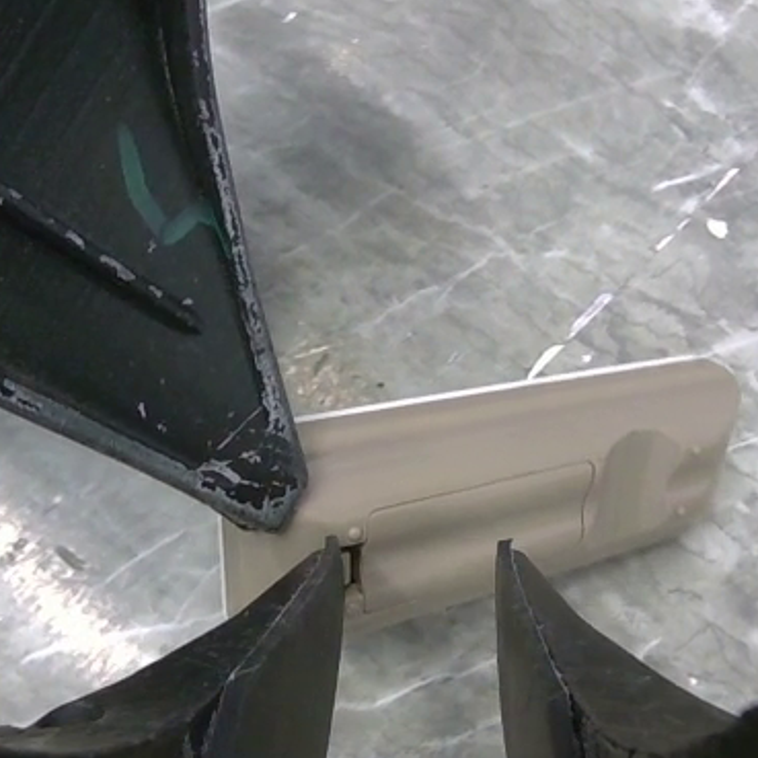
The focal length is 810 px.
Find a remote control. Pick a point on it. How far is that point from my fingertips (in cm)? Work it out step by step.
Where the fingertips would meet: pixel (415, 568), depth ≈ 14.9 cm
Remote control: pixel (491, 494), depth ≈ 16.5 cm
Ahead = object depth - fingertip depth = 16.5 - 14.9 = 1.6 cm
Right of the fingertips ≈ 1.5 cm
Down from the fingertips ≈ -1.3 cm
Straight-line distance = √(ahead² + right² + down²) = √(1.6² + 1.5² + (-1.3)²) = 2.5 cm
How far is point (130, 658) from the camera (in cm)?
20.4
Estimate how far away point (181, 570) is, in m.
0.209
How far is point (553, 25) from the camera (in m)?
0.250
